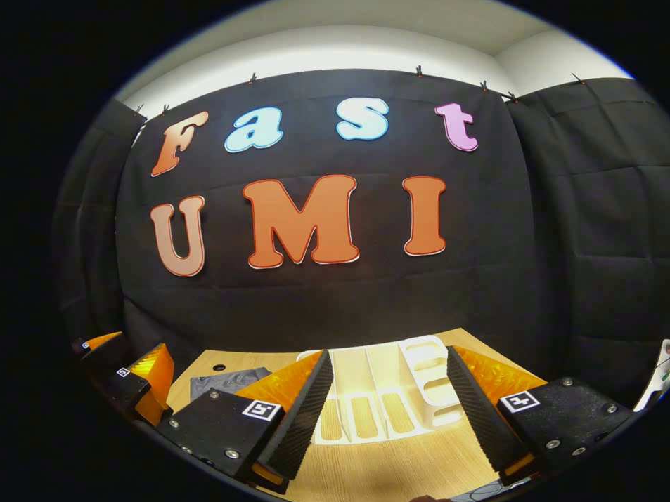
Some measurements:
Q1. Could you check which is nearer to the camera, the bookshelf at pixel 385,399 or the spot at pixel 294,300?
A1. Should be the bookshelf at pixel 385,399.

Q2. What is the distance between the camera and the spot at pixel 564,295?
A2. It's 58.3 centimeters away.

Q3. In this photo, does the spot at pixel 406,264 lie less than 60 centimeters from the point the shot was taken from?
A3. nope

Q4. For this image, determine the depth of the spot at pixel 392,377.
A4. Estimated at 46.8 centimeters.

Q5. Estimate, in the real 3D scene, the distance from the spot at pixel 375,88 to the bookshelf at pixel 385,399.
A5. approx 115.5 centimeters

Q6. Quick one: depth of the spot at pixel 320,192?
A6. It's roughly 66.7 centimeters from the lens.

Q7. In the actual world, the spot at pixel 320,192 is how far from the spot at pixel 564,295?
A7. Somewhere around 115.0 centimeters.

